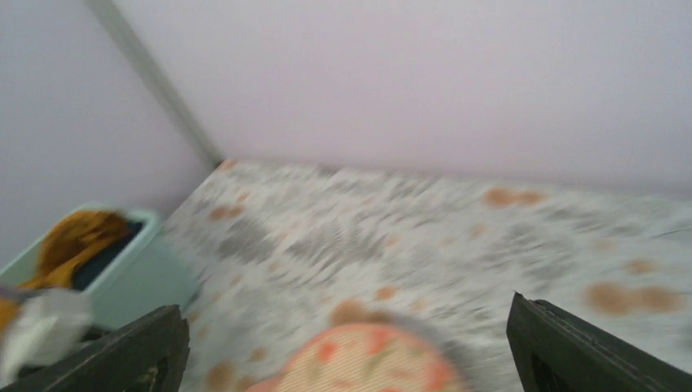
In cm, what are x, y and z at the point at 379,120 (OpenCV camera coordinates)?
(5.0, -12.1, 54.0)

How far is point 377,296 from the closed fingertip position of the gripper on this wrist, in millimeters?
356

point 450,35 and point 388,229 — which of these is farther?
point 388,229

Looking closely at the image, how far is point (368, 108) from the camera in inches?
20.90

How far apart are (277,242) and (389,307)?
22.4 centimetres

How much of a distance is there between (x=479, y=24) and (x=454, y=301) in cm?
30.6

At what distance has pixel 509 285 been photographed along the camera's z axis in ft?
1.296

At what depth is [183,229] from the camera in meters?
0.669

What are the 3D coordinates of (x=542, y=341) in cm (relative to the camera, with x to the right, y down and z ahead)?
(4.7, 3.4, 8.4)

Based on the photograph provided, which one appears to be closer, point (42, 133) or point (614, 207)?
point (614, 207)

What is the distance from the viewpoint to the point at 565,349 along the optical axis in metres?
0.075

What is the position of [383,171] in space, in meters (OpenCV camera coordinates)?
(0.063, -0.047, 0.608)

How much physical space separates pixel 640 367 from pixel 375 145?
53.9cm

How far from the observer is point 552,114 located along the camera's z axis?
412 millimetres

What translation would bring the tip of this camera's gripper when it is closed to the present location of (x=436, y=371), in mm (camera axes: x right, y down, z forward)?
(79, 122, 221)

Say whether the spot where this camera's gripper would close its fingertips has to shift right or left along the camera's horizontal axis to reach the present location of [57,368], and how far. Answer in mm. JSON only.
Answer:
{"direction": "left", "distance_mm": 54}

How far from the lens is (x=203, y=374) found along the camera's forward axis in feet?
1.420

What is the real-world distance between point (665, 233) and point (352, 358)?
36.9cm

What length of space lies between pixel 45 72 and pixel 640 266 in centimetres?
86.9

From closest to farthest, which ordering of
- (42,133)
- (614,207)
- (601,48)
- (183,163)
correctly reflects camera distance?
(601,48) < (614,207) < (42,133) < (183,163)

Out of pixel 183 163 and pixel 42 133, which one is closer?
pixel 42 133

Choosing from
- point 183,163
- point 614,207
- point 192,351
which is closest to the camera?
point 614,207

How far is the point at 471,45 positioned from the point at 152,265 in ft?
1.556

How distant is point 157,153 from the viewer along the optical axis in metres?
0.737

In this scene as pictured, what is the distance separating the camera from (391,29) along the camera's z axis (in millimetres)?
421

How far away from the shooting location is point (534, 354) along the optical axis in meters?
0.090

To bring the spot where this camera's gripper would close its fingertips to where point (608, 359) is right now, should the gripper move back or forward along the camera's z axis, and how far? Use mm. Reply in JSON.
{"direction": "back", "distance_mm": 32}
